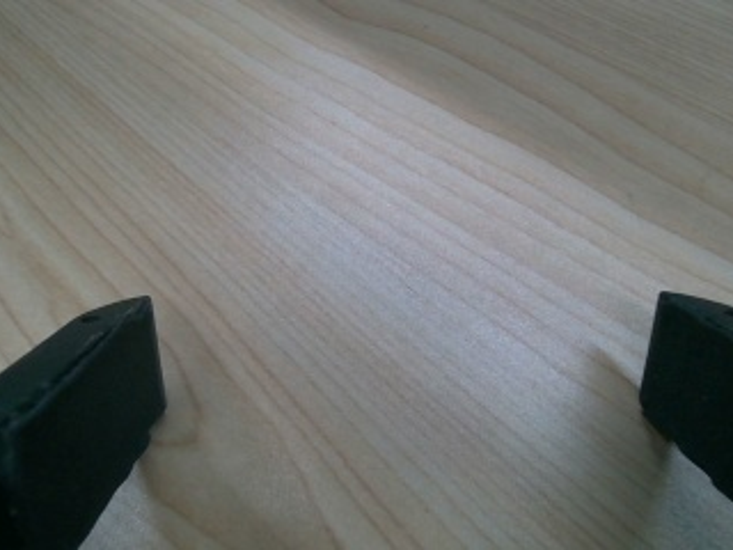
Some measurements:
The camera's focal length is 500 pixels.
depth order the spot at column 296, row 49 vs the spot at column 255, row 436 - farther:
The spot at column 296, row 49.
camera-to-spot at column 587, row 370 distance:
9.8 centimeters.
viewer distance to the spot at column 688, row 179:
12.0 centimeters.
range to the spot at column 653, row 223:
11.4 centimeters.
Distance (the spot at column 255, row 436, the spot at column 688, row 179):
11.4 centimeters.
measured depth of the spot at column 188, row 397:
9.5 centimeters.
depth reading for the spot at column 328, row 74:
13.4 centimeters.
